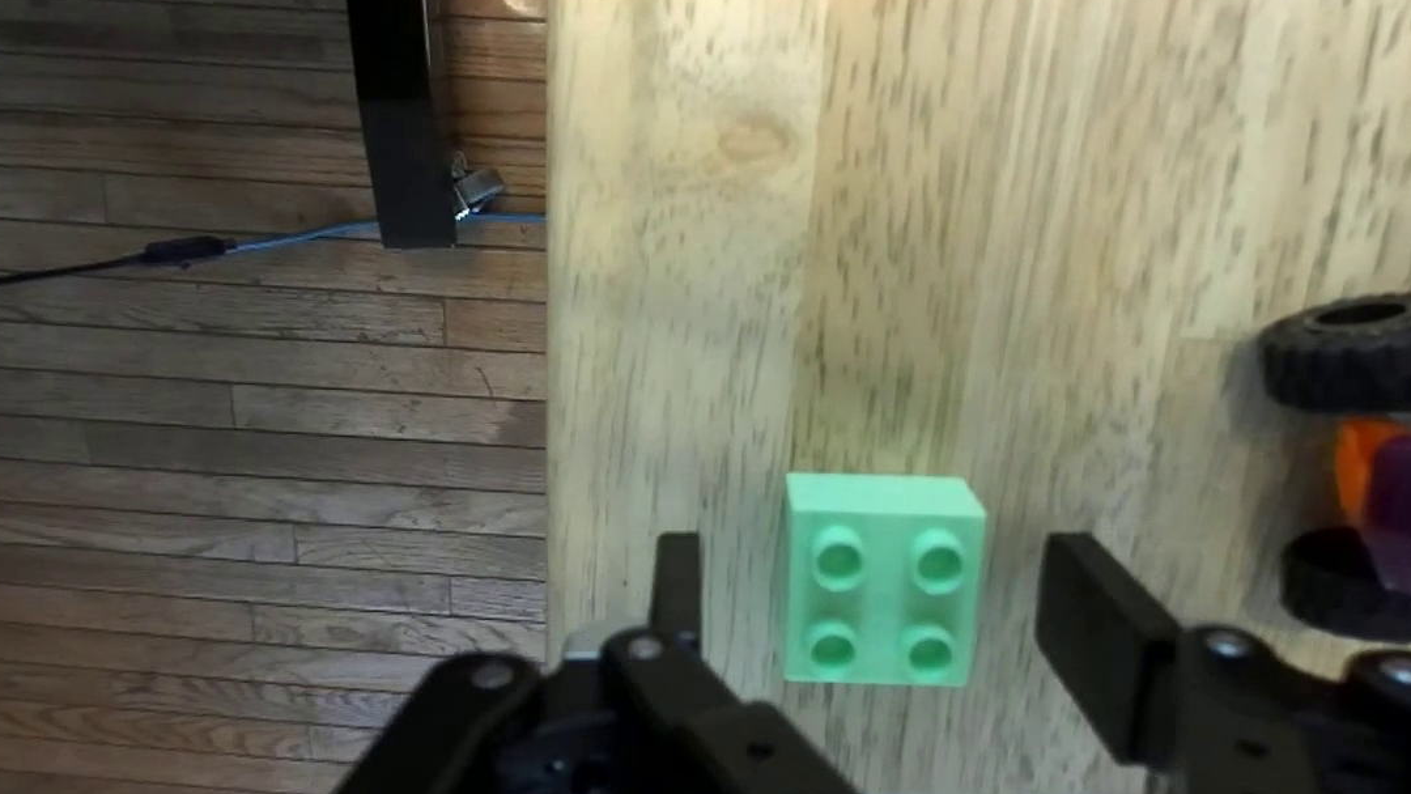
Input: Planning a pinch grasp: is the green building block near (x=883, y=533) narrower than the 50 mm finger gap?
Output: yes
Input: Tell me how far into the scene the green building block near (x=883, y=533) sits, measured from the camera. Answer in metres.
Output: approx. 0.155 m
